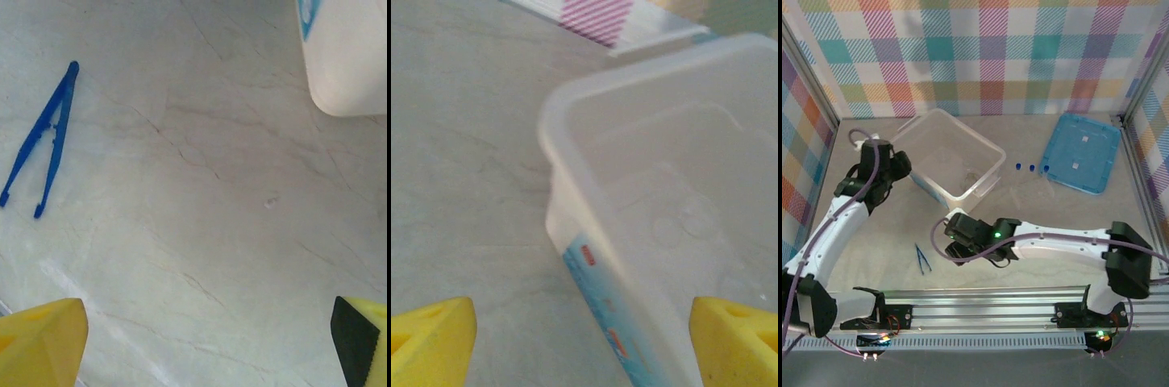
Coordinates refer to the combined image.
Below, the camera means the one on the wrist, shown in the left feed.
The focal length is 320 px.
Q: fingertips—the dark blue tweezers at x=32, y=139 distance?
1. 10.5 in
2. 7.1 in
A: 2.
